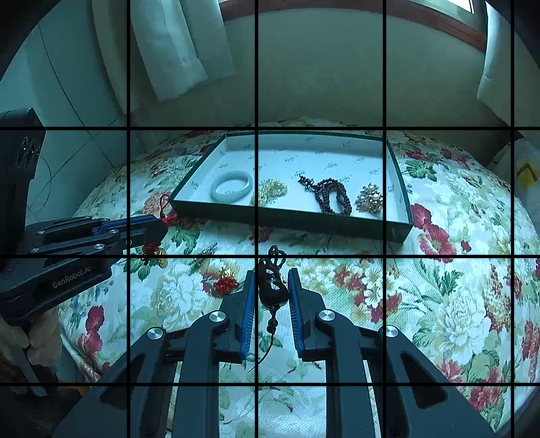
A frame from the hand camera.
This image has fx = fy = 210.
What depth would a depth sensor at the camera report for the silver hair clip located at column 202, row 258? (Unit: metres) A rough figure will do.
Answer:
0.24
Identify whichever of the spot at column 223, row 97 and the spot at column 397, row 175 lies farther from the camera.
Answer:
spot at column 223, row 97
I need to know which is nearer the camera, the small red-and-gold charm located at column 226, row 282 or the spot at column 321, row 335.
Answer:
spot at column 321, row 335
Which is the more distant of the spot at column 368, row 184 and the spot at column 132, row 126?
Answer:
spot at column 132, row 126
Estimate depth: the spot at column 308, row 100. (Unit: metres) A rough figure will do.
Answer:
0.52
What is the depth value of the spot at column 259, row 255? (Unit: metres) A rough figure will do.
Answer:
0.24
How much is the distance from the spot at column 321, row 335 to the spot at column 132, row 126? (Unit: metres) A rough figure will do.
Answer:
0.96
